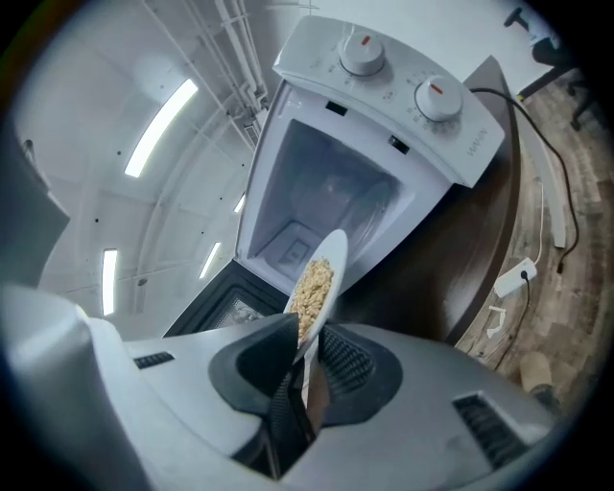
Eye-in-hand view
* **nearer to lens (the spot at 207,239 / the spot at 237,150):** the spot at 237,150
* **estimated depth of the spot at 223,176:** 10ft
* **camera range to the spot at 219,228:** 13ft
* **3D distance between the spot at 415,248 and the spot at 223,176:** 13ft
